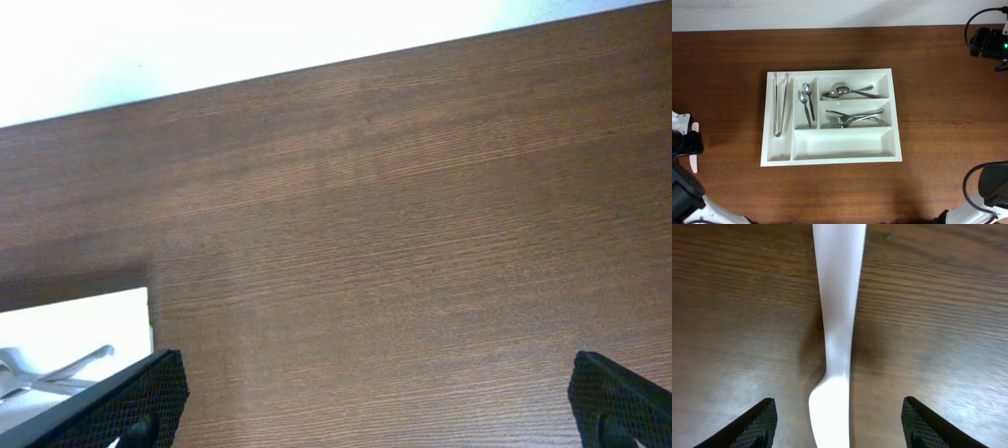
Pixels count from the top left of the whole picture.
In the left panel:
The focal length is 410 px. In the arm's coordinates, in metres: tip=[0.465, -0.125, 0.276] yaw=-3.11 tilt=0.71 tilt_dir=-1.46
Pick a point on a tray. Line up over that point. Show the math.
Tray: pixel (65, 330)
Going straight down, the gripper lands at: (394, 345)
Gap right in the image ≈ -0.320 m
Gap up in the image ≈ 0.009 m
Image right, in the arm's axes = (cos(yaw), sin(yaw)) = (cos(-3.11), sin(-3.11)) = (-1.000, -0.032)
Image up, in the arm's axes = (-sin(yaw), cos(yaw)) = (0.032, -1.000)
Move = gap right × image right + gap up × image up = -0.320 × (-1.000, -0.032) + 0.009 × (0.032, -1.000) = (0.320, 0.001) m
Goal = tip + move = (0.465, -0.125) + (0.320, 0.001) = (0.785, -0.124) m
Length of the move = √(0.320² + 0.001²) = 0.320 m
Already lined up (within 0.02 m)? 0.320 ≥ 0.02, so no
